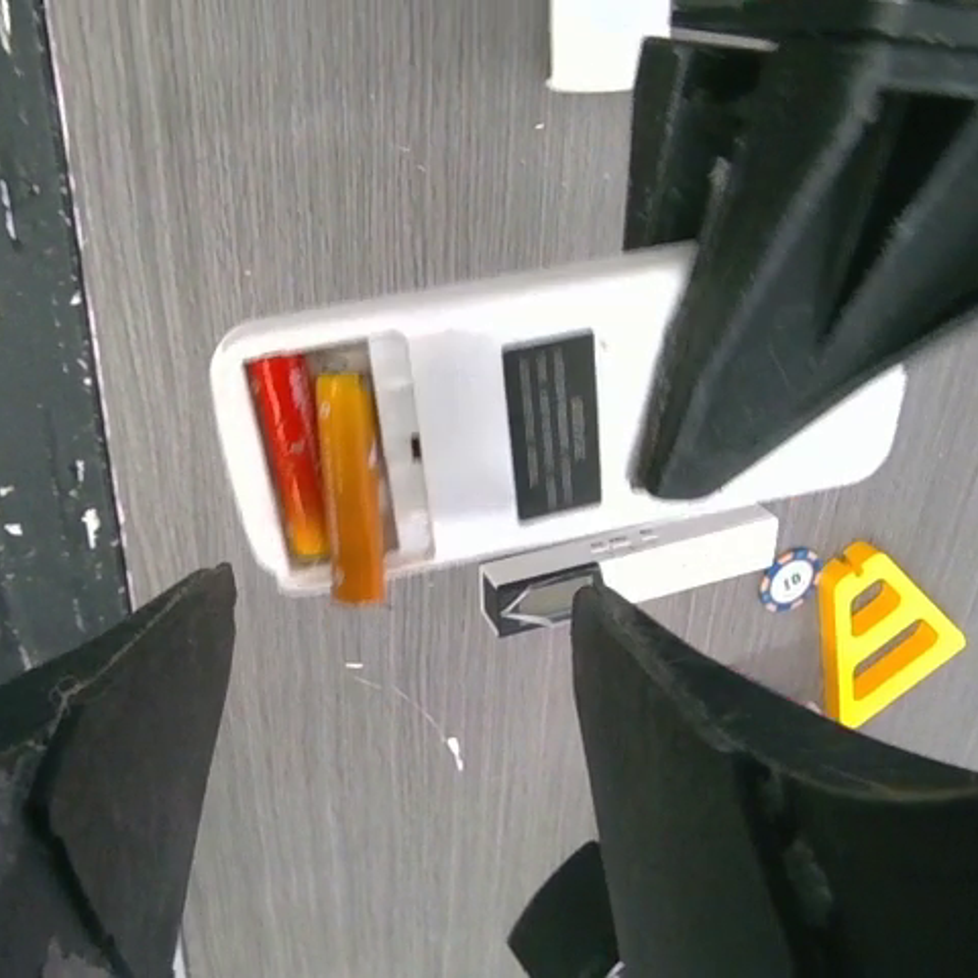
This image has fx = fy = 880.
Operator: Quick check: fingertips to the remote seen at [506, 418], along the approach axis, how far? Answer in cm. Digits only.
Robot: 3.1
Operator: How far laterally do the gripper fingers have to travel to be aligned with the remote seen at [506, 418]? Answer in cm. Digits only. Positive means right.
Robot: 1.9
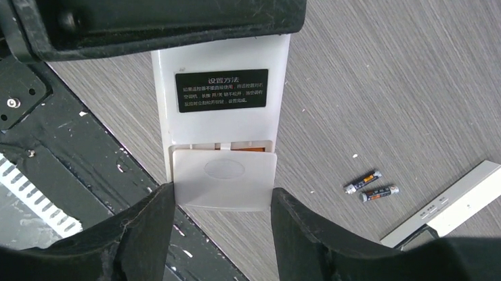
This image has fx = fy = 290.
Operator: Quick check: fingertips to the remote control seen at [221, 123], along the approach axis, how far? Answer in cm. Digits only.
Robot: 0.9
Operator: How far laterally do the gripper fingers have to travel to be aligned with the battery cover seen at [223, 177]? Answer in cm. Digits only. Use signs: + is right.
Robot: 0.1
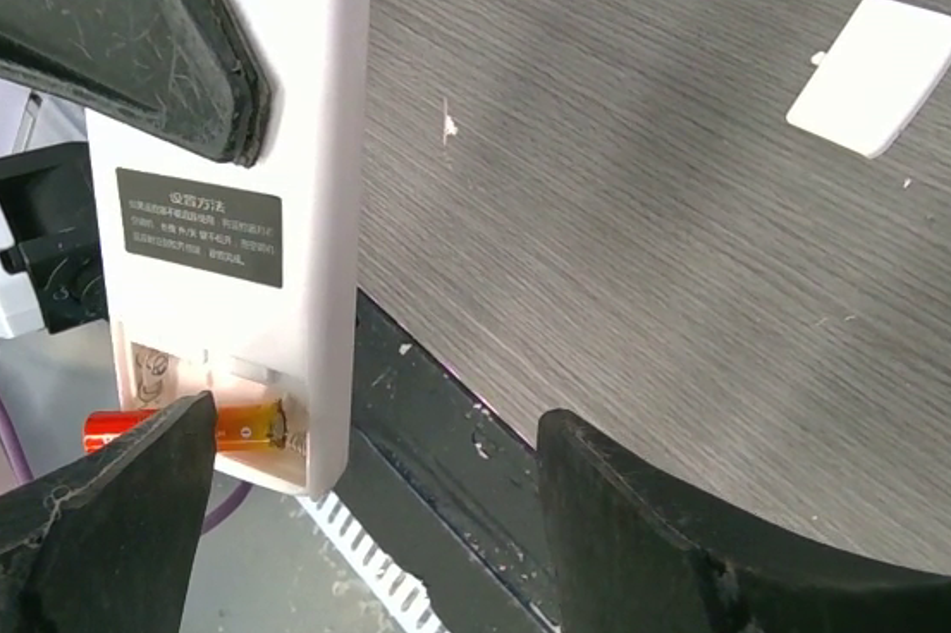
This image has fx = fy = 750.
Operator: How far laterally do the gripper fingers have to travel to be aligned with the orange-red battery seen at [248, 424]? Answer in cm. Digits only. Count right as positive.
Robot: -2.5
